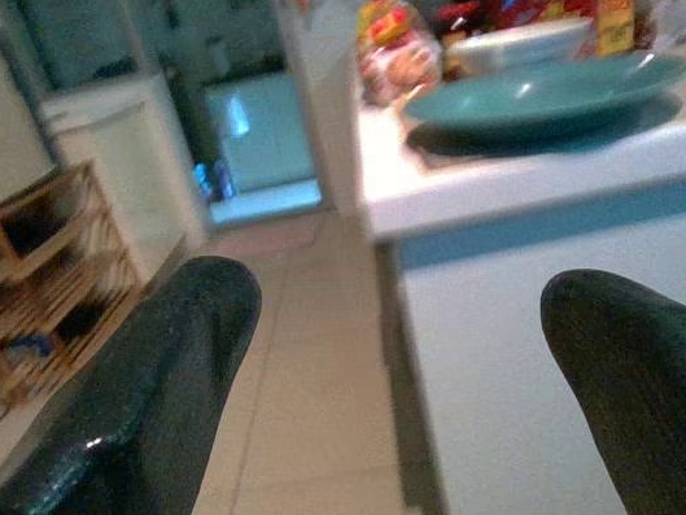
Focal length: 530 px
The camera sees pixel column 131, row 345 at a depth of 6.9 cm.
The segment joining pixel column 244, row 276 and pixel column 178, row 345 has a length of 2.6 cm.
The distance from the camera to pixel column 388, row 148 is 49.8 cm.
